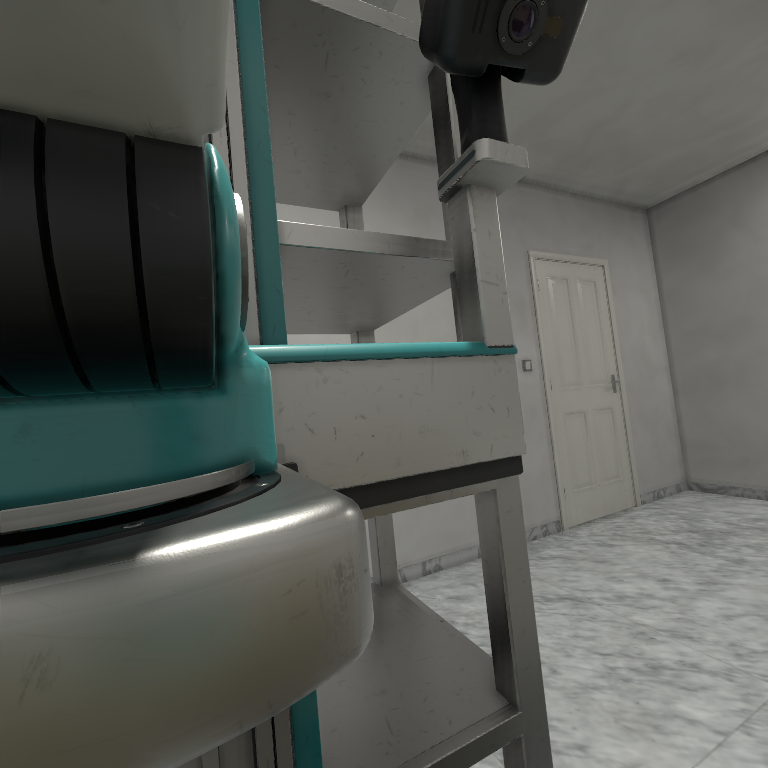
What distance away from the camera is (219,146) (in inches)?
11.81

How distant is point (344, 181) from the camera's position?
699 millimetres

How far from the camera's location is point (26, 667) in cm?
7.3

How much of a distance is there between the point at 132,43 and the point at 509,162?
0.31 metres

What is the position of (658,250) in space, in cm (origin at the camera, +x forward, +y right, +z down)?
(351.6, 251.8, -122.5)

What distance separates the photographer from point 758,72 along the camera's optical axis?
6.818 ft

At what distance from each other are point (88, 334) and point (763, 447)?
415.1 cm

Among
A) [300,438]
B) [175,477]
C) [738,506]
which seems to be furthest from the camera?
[738,506]

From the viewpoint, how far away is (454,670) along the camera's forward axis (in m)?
0.48

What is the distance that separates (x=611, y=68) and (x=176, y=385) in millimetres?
2717

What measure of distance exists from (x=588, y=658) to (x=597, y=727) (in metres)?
0.32

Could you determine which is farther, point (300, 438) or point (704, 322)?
point (704, 322)

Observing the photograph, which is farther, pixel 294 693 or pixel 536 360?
pixel 536 360

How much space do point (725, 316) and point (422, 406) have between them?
3939 millimetres

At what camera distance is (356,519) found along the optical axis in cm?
11.9

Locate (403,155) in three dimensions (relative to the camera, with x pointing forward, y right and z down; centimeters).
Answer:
(246.5, 12.5, -147.0)

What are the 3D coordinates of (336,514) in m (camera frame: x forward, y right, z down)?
(0.114, -0.014, 0.039)

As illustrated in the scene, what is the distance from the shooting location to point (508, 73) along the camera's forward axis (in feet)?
1.14

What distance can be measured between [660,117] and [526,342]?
1.55 m

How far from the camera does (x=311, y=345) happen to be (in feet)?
0.94

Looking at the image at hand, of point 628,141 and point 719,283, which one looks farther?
point 719,283

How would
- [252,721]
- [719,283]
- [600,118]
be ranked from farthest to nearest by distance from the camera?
[719,283]
[600,118]
[252,721]

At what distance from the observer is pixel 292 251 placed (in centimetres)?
36.7
